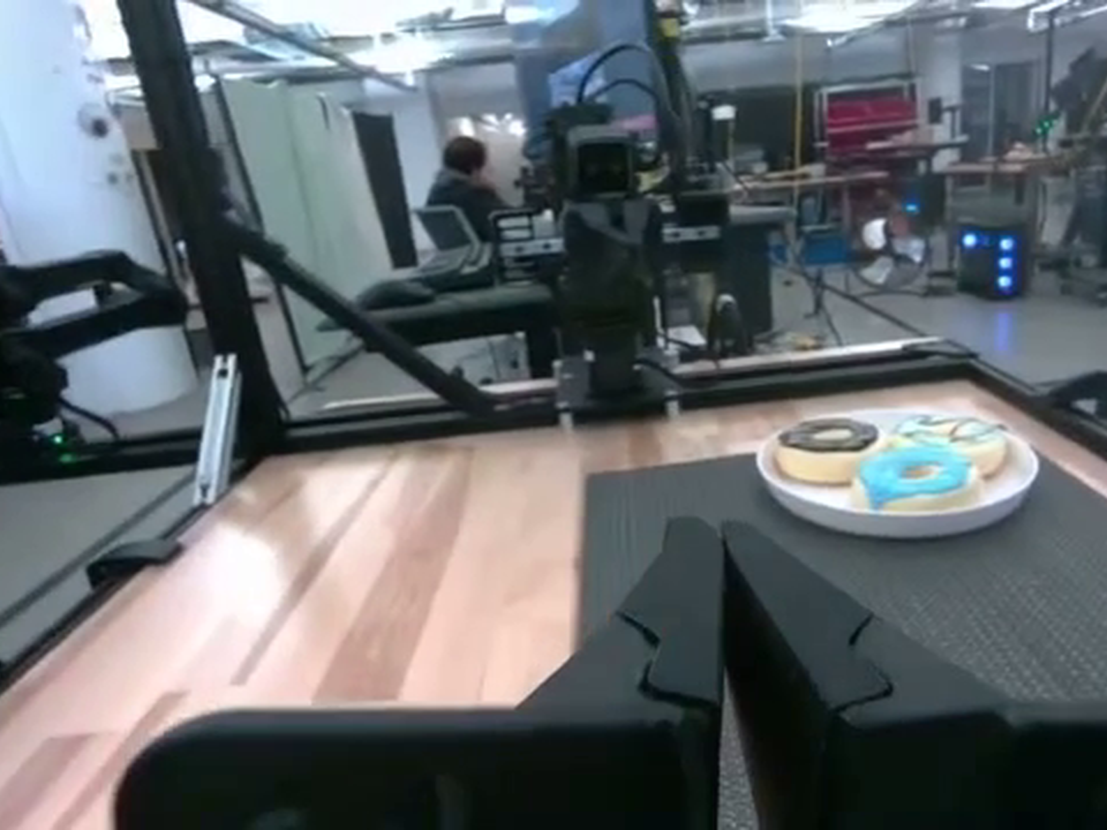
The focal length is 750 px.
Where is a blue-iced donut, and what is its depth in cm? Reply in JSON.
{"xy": [916, 480], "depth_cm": 48.6}
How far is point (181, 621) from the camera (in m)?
0.463
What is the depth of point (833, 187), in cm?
407.4
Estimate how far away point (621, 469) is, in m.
0.632
